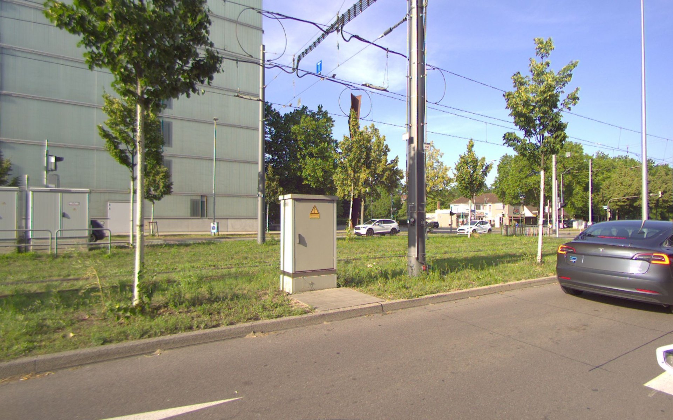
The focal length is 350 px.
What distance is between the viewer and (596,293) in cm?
643

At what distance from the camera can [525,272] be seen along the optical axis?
802 cm

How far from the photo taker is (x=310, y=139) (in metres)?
46.3

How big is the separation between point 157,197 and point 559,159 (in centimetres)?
6715

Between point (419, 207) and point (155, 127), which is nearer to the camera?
point (419, 207)

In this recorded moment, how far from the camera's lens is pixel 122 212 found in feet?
103

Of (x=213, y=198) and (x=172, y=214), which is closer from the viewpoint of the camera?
(x=172, y=214)

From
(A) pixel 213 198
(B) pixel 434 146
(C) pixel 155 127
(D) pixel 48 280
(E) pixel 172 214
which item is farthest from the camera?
(B) pixel 434 146

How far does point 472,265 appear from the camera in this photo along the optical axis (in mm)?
8954

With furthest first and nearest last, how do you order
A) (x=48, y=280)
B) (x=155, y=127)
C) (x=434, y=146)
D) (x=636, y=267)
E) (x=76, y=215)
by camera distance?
(x=434, y=146)
(x=155, y=127)
(x=76, y=215)
(x=48, y=280)
(x=636, y=267)

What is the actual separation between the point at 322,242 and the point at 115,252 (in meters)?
9.55

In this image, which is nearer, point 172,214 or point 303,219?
point 303,219

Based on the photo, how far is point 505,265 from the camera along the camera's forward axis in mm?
9285

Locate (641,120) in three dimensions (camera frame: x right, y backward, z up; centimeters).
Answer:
(1161, -1324, 341)

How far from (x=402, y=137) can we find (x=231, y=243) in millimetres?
10357

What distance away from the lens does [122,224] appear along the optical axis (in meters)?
31.4

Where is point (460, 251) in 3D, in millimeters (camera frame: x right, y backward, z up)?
(4587, -13082, -1420)

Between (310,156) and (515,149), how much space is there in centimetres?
3454

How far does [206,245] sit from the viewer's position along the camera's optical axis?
14.4 metres

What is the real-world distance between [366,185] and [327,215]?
29.8m

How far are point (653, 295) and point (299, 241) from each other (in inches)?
218

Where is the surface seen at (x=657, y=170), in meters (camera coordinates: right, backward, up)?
(69.75, -75.58, 8.80)

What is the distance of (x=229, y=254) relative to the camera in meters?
11.9
